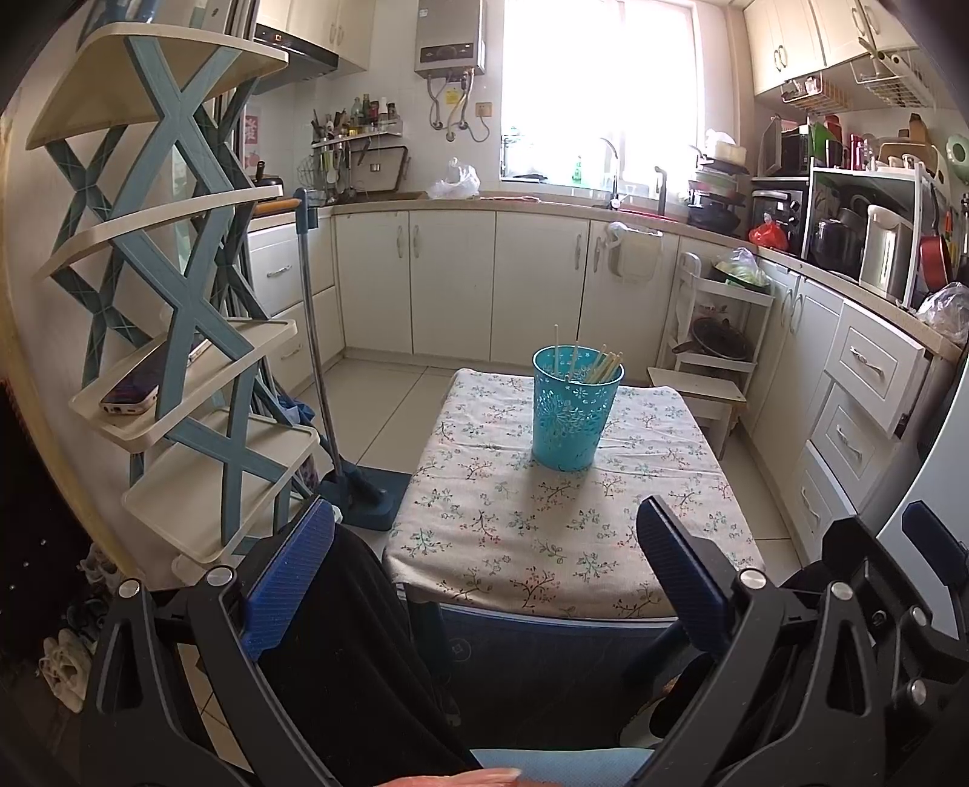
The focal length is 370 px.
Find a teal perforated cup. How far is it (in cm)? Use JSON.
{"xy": [576, 413], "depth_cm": 49.1}
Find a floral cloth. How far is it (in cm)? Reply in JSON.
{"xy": [485, 533], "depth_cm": 43.9}
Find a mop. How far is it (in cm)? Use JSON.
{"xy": [328, 428], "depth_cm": 78.0}
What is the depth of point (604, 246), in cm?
131.6
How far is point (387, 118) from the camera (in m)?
1.565
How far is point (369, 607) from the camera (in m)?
0.329
